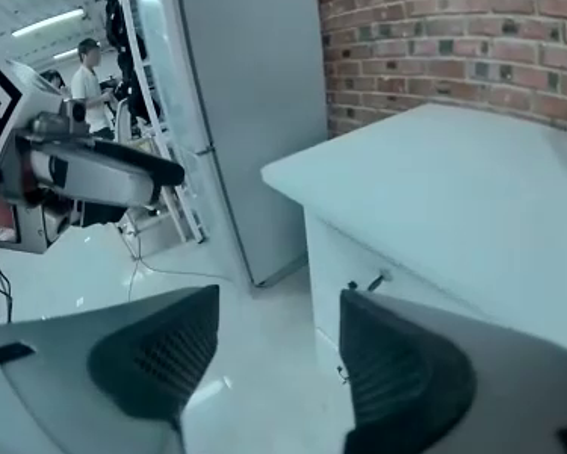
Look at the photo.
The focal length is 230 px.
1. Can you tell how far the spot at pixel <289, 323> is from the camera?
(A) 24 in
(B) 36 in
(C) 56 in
(B)
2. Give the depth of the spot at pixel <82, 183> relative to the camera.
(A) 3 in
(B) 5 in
(B)
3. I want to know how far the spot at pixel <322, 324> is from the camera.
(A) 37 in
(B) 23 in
(B)
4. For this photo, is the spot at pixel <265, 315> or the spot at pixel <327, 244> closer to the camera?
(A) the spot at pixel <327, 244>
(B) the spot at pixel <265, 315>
(A)
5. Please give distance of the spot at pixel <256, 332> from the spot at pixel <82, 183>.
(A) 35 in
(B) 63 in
(A)
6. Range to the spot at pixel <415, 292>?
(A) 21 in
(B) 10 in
(B)
